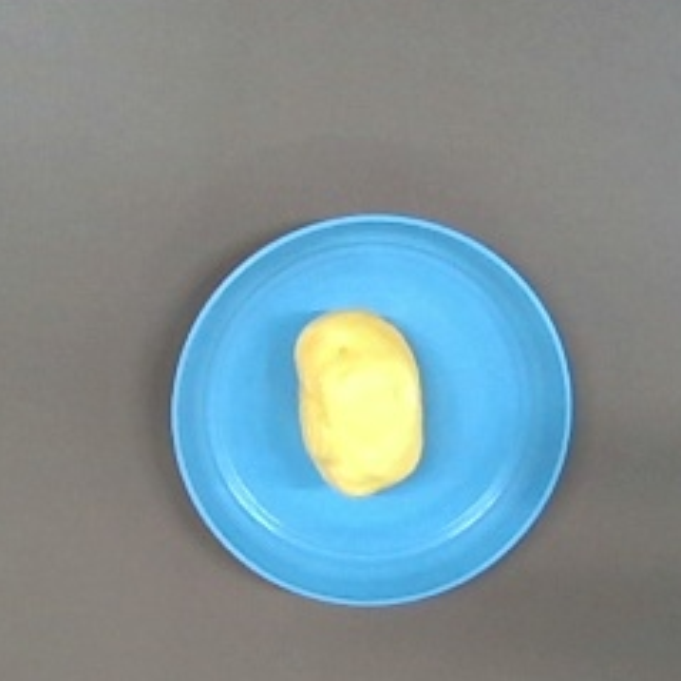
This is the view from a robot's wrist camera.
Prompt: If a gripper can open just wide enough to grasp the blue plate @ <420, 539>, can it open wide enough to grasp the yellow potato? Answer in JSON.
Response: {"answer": "yes"}

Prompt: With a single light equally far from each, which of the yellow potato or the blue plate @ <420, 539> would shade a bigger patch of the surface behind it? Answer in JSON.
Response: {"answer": "the blue plate"}

